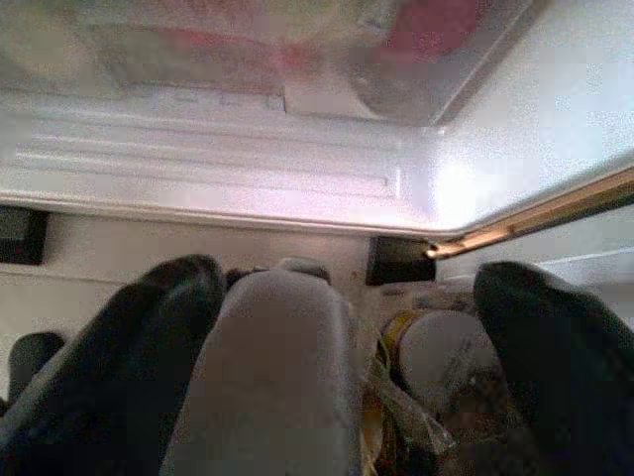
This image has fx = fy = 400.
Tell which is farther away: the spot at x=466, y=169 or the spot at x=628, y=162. The spot at x=466, y=169, it's more distant.
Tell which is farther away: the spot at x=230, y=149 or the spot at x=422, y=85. The spot at x=230, y=149, it's more distant.
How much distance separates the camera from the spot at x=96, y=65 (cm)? Depth: 40.4 cm.
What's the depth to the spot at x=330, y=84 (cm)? It's about 38.2 cm away.
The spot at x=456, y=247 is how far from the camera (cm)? The depth is 43.5 cm.
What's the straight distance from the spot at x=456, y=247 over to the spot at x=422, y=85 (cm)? 17.4 cm
